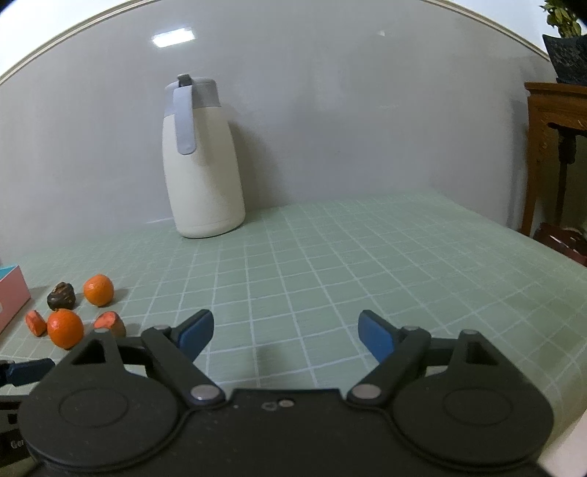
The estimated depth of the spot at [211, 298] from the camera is 27 cm.
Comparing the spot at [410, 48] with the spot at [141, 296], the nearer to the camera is the spot at [141, 296].
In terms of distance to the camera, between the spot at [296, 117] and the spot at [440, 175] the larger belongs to the spot at [440, 175].
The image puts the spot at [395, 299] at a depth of 23 cm.
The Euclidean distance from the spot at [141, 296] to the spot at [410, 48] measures 71 cm.
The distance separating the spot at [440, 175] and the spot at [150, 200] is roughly 67 cm.
